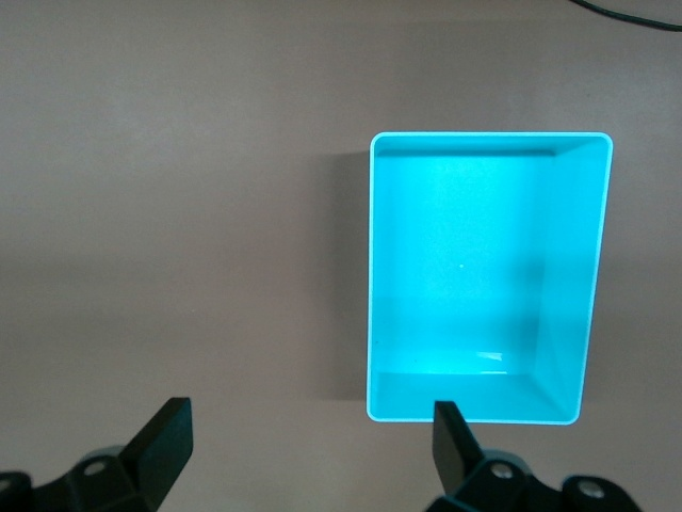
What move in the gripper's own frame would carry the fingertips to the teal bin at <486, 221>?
right by 18 cm / up by 6 cm / forward by 33 cm
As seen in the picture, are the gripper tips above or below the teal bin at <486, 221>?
below
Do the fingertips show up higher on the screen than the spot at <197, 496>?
yes
